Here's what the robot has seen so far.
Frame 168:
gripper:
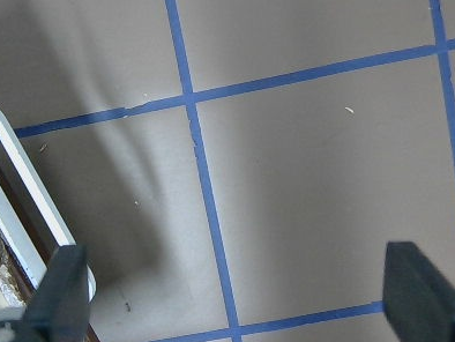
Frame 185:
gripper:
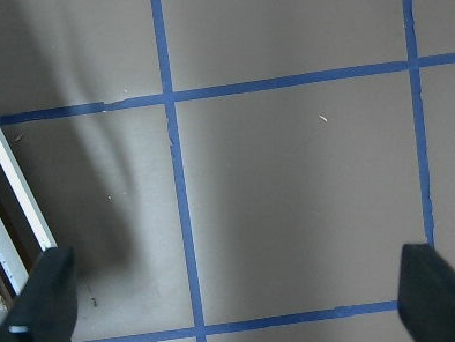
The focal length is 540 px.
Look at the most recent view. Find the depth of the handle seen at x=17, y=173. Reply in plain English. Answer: The camera is 37.8 cm from the handle seen at x=17, y=173.
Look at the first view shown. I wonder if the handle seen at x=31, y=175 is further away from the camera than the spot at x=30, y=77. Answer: No
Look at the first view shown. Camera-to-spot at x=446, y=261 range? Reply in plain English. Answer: Somewhere near 54.4 cm.
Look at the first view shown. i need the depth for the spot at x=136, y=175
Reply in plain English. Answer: 52.7 cm or so.
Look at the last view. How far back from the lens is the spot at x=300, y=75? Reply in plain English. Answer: It's 52.2 cm away.
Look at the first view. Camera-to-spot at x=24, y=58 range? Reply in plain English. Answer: Looks like 50.6 cm.
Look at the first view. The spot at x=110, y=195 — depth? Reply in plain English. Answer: Maybe 53.1 cm.
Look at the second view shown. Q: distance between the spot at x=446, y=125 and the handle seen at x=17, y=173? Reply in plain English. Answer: Best guess: 39.8 cm.
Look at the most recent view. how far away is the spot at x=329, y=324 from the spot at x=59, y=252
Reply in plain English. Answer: Estimated: 46.7 cm.
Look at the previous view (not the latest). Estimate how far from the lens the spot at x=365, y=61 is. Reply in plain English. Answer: The spot at x=365, y=61 sits about 50.7 cm away.
